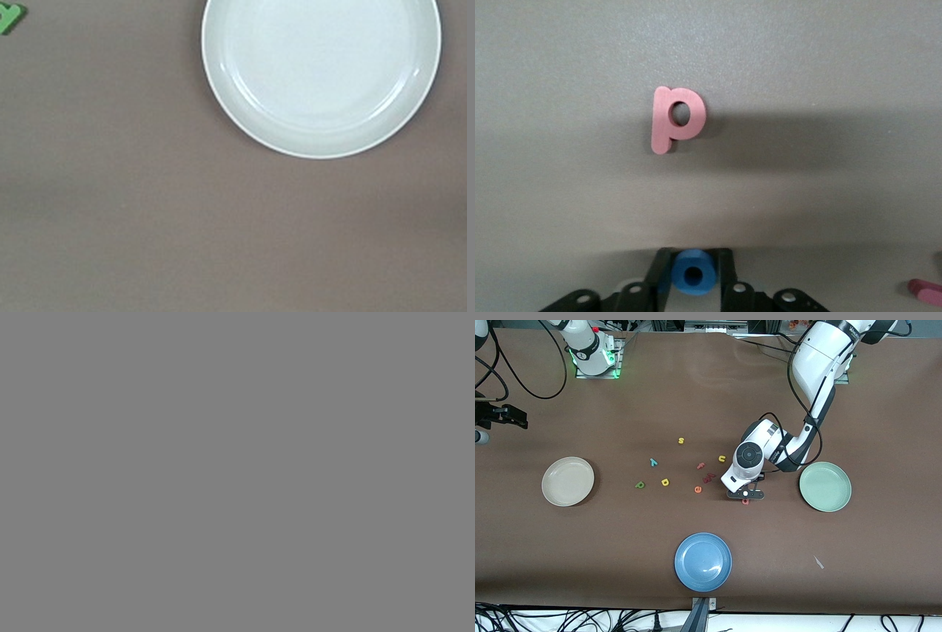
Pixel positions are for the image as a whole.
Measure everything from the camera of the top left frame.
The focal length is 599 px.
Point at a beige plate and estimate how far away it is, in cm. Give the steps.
Position in the image: (319, 37)
Edges: (201, 38), (441, 38)
Span in pixels = 441 − 201 = 240 px
Physical span ≈ 19.9 cm
Depth = focal length × physical span / span in pixels = 599 × 19.9 / 240 = 49.7 cm
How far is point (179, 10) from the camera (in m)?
0.507
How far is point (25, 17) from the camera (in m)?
0.505
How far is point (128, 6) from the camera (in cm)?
50.5
